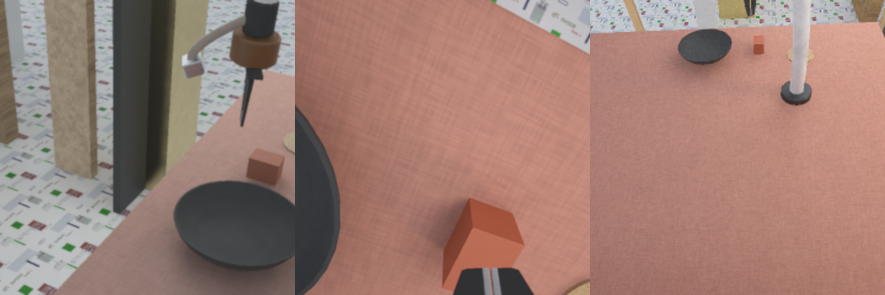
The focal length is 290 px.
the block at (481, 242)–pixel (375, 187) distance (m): 0.084
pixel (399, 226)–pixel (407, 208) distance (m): 0.017
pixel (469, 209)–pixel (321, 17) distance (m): 0.146
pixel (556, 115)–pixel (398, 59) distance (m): 0.107
